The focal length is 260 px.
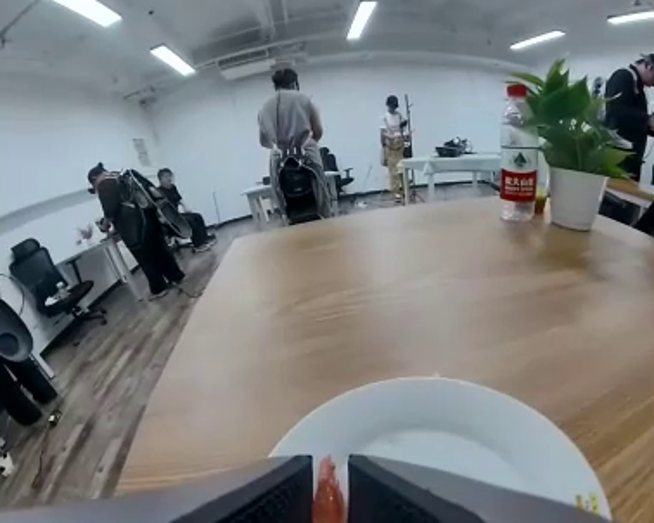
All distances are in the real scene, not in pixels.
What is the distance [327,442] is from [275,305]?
21.4 centimetres

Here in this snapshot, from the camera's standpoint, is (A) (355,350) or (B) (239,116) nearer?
(A) (355,350)

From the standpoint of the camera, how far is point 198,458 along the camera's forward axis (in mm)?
137

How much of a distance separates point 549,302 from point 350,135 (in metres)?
5.907

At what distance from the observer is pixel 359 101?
5230 mm

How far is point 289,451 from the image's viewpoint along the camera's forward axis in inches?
4.87

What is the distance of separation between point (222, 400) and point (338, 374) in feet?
0.332

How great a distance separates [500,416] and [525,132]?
541 millimetres

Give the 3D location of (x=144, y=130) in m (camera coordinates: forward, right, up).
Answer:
(4.736, -3.656, 2.883)

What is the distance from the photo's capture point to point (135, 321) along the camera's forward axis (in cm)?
224.8

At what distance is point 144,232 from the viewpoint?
99.06 inches

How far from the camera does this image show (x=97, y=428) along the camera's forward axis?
1.024 meters

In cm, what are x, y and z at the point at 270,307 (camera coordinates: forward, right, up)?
(32.3, -7.1, -5.6)

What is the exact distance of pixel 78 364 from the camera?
1681 mm

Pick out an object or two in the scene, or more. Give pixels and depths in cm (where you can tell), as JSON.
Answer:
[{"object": "round white plate", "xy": [474, 425], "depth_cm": 12.7}, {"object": "water bottle", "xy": [518, 134]}, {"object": "potted plant", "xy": [573, 151]}]

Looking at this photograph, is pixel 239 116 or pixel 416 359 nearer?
pixel 416 359

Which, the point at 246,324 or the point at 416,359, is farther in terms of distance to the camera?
the point at 246,324

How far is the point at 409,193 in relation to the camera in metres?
3.960
